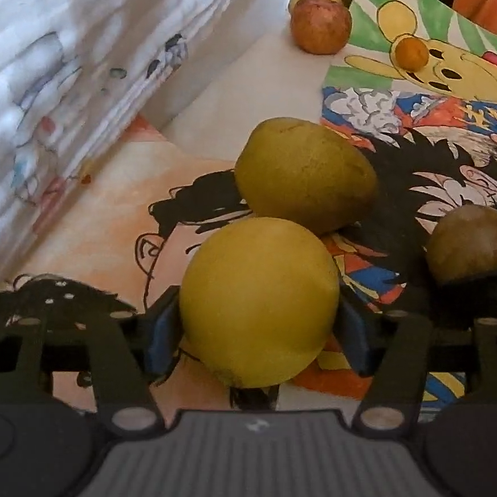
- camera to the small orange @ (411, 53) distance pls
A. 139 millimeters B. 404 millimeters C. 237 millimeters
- B.
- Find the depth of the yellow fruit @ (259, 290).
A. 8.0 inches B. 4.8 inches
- B.
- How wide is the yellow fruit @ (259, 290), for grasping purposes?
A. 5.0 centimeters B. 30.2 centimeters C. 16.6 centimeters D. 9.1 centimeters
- A.
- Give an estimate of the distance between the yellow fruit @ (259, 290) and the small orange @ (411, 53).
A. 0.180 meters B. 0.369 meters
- B.
